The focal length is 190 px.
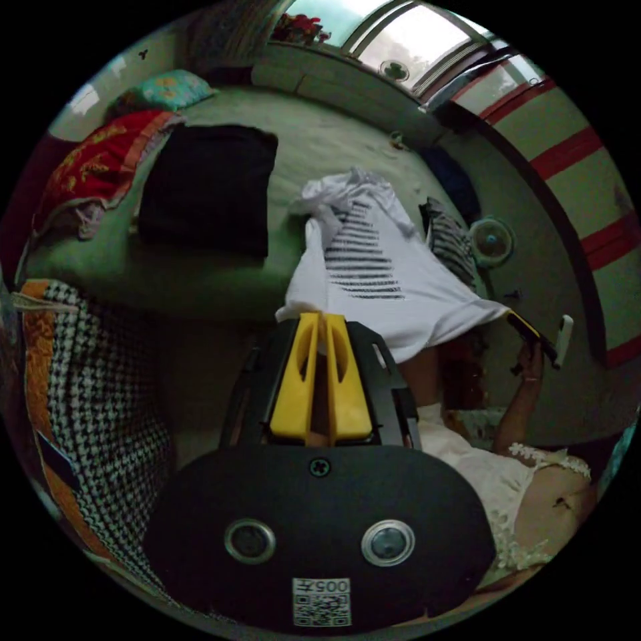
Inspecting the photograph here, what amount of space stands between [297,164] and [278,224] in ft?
0.913

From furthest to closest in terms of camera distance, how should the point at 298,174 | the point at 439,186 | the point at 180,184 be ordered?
1. the point at 439,186
2. the point at 298,174
3. the point at 180,184

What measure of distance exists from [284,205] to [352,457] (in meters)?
0.519

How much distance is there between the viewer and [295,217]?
43.1 centimetres

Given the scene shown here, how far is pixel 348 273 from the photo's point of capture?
17.48 inches

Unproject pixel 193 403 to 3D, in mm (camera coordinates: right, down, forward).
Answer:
(-498, 302, 589)

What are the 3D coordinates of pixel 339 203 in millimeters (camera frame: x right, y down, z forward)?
(47, -335, 457)

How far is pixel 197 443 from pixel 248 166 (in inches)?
36.39

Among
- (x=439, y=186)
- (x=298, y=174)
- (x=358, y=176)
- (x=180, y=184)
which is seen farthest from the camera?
(x=439, y=186)

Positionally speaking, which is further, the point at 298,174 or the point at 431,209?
the point at 431,209

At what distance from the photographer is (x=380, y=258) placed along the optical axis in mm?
491

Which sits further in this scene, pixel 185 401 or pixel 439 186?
pixel 439 186

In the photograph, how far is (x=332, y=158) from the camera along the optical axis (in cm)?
55.5

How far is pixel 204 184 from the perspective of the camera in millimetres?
267

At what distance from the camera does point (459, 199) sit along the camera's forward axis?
40.47 inches

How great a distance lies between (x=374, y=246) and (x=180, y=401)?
879 mm

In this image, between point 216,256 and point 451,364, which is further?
point 451,364

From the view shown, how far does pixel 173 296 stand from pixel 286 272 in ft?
0.831

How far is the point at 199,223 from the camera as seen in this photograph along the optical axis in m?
0.276

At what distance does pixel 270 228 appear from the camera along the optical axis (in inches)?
15.72

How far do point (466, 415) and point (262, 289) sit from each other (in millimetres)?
1586

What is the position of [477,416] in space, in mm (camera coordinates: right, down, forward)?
(1135, 669, 989)

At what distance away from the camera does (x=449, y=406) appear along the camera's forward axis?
1209mm
